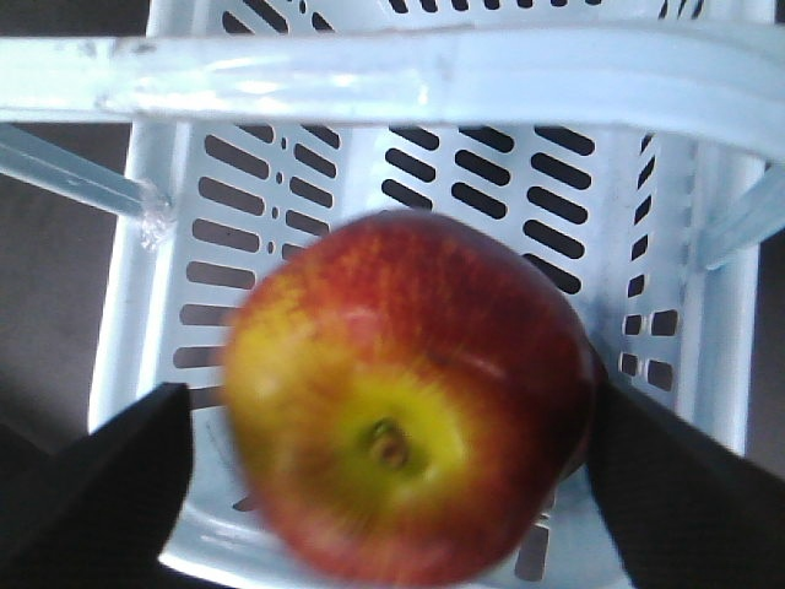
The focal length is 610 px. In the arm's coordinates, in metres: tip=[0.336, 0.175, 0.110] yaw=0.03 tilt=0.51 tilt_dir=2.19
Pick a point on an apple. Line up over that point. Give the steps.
Apple: at (411, 398)
Going straight down, the gripper lands at: (392, 431)
Error right in the picture ≈ 0.006 m
Error up in the picture ≈ 0.008 m
Picture right, in the arm's axes = (cos(yaw), sin(yaw)) = (cos(0.03), sin(0.03)) = (1.000, 0.030)
Picture up, in the arm's axes = (-sin(yaw), cos(yaw)) = (-0.030, 1.000)
Move = error right · picture right + error up · picture up = 0.006 · (1.000, 0.030) + 0.008 · (-0.030, 1.000) = (0.006, 0.008) m
Goal = tip + move = (0.336, 0.175) + (0.006, 0.008) = (0.342, 0.183) m
Distance to move = √(0.006² + 0.008²) = 0.010 m
Already lined up (within 0.02 m)? 0.010 < 0.02, so yes
